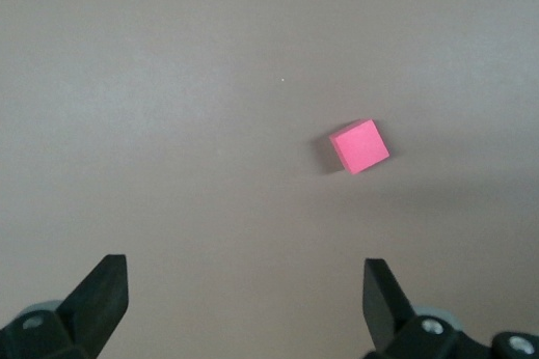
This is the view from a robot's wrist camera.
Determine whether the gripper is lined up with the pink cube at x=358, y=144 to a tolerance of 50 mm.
no

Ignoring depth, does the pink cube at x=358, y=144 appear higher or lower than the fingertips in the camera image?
higher

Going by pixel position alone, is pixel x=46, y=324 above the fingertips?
no

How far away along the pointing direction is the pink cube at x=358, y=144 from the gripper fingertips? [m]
0.41 m

